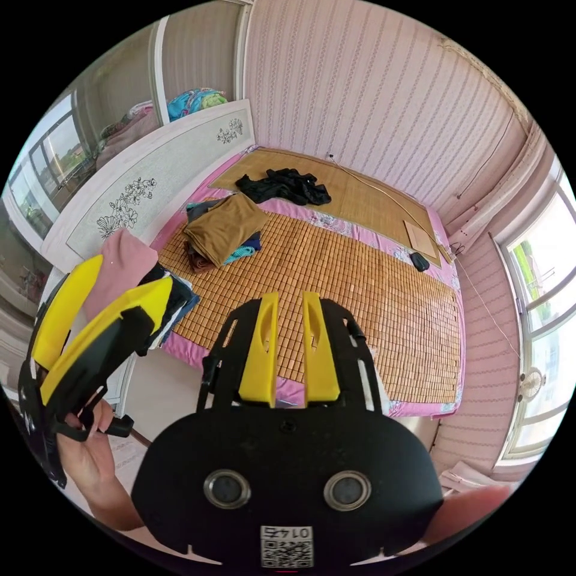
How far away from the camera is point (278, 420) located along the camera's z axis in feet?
0.151

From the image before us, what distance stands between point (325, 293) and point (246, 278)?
351 millimetres

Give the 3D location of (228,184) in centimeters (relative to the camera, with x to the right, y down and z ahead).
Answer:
(-40.2, -74.2, 94.6)

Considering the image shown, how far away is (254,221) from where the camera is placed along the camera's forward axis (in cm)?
60.8

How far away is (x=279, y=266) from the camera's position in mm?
748

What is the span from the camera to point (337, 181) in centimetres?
109.4

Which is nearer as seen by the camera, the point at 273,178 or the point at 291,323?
the point at 291,323

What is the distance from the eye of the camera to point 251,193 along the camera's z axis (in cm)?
87.1

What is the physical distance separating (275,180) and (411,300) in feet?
3.544

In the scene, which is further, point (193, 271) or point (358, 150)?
point (358, 150)

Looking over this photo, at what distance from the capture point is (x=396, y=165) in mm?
1058

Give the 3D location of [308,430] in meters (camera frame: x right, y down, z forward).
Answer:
(0.006, 0.043, 0.043)

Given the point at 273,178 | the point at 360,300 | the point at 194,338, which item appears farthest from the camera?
the point at 273,178

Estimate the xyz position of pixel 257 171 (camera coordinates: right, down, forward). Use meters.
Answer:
(-0.229, -0.912, 1.034)

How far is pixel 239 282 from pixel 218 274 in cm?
10.5

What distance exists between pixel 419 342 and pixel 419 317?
0.441 ft

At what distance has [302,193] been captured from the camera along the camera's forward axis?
2.957 ft

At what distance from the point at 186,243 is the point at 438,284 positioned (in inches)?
58.82

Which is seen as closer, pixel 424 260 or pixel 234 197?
pixel 234 197

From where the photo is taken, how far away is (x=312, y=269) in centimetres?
76.6

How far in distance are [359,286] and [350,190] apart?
0.811 metres

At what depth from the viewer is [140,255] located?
349mm

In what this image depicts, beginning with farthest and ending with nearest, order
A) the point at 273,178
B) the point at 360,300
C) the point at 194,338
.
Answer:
the point at 273,178 → the point at 360,300 → the point at 194,338
